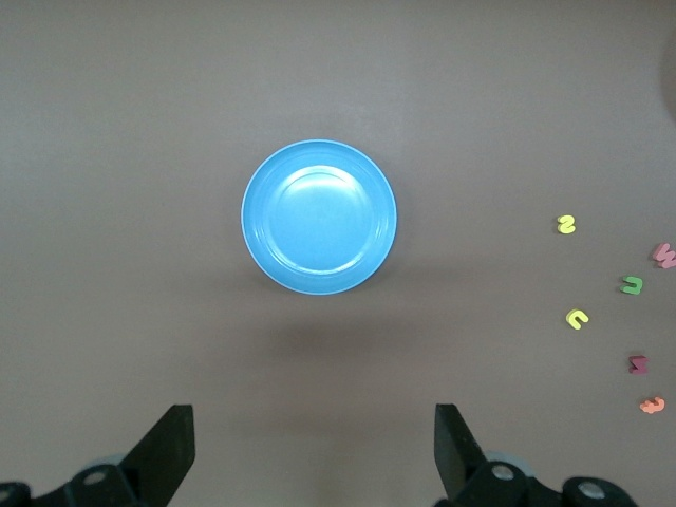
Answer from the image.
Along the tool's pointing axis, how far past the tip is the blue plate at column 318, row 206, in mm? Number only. 380
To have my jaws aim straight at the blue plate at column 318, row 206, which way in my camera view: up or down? up
